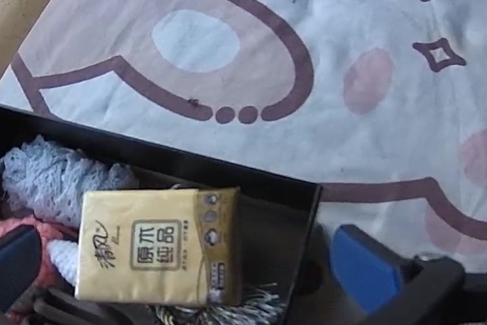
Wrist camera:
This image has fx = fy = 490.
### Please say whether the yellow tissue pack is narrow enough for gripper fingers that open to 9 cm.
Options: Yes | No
Yes

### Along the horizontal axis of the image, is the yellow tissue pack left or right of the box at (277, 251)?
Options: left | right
left

